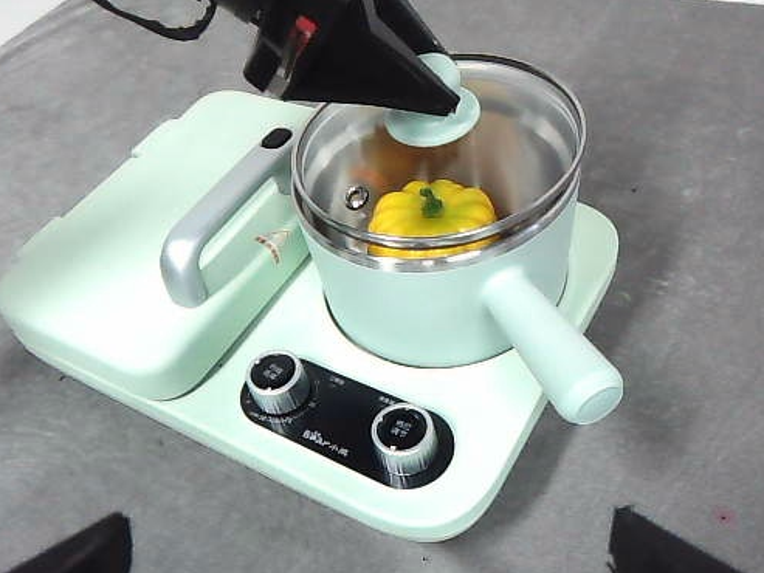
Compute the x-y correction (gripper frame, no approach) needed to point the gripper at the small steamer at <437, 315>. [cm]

3.5 centimeters right, 3.5 centimeters down

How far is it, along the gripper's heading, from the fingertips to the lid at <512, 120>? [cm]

30.5 centimeters

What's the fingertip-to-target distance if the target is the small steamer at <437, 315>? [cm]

25.0 centimeters

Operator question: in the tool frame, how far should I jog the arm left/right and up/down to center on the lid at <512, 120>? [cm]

7.8 centimeters right, 5.9 centimeters up

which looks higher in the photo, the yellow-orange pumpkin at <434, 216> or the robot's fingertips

The yellow-orange pumpkin at <434, 216>

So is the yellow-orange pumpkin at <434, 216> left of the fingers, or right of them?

Right

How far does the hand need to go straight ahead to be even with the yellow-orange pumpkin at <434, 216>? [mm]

301 millimeters

